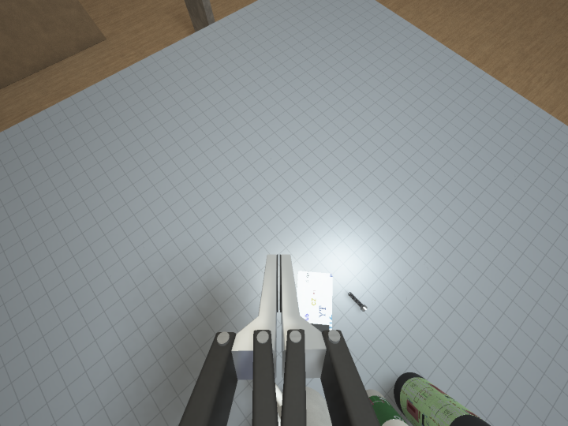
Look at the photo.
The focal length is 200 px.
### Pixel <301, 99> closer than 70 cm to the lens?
yes

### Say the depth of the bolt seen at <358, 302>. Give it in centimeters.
around 29.8 cm

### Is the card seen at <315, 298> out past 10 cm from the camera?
yes

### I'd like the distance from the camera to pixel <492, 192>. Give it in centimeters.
around 36.4 cm

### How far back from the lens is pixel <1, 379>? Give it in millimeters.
around 269 mm

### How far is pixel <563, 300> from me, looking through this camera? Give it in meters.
around 0.310 m

